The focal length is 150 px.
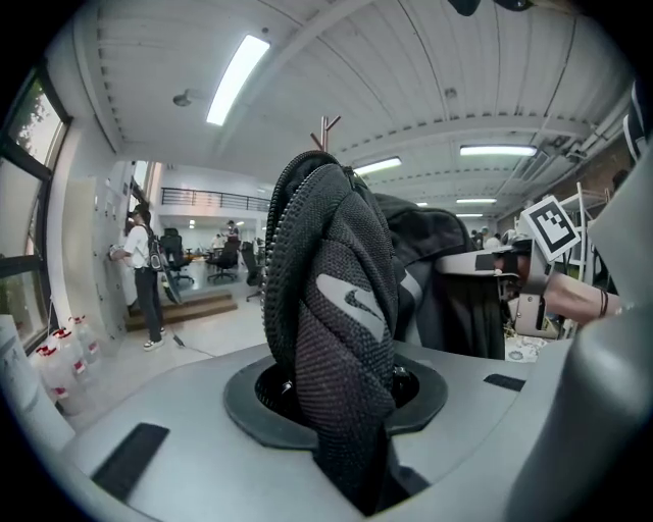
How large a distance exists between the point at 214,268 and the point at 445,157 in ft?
18.370

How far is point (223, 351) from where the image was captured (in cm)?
136.1

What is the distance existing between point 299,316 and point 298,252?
1.07 inches

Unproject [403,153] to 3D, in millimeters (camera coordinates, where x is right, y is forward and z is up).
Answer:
(1391, 2383, 2013)

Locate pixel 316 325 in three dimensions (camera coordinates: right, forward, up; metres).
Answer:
(-0.005, 0.058, -0.026)

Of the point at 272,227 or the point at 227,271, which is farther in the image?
the point at 227,271

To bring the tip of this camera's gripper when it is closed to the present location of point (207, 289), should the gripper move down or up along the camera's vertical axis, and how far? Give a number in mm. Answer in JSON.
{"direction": "down", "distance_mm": 530}

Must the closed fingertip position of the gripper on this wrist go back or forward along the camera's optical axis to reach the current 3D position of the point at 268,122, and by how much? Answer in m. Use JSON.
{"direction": "forward", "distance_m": 1.575}

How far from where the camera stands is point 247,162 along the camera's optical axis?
2682 millimetres

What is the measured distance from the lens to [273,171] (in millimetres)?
3250

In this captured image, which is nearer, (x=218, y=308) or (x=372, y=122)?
(x=372, y=122)

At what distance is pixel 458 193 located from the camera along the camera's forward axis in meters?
3.725

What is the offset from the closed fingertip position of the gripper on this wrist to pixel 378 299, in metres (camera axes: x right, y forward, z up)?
(0.015, -0.040, 0.035)

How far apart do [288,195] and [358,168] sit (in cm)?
308.2

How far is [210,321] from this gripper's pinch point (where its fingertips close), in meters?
2.646

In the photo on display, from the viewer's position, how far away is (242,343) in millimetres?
1555

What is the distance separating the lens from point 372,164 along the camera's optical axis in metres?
2.411

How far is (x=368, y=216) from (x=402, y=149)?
3.143 metres

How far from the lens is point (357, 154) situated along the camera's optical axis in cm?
244.2

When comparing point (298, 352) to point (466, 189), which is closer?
point (298, 352)

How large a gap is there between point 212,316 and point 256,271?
1.092m

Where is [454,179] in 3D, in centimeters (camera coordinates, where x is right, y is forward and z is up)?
(315.2, 298.3, 203.5)

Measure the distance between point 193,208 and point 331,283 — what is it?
4878mm

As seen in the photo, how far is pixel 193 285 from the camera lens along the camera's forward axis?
2.660m

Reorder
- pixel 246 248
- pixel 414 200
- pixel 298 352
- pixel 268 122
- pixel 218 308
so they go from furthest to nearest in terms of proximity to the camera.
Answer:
pixel 414 200 > pixel 246 248 > pixel 218 308 > pixel 268 122 > pixel 298 352

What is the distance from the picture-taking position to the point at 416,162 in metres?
2.628

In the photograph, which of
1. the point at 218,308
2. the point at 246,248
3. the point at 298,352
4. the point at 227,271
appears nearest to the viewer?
the point at 298,352
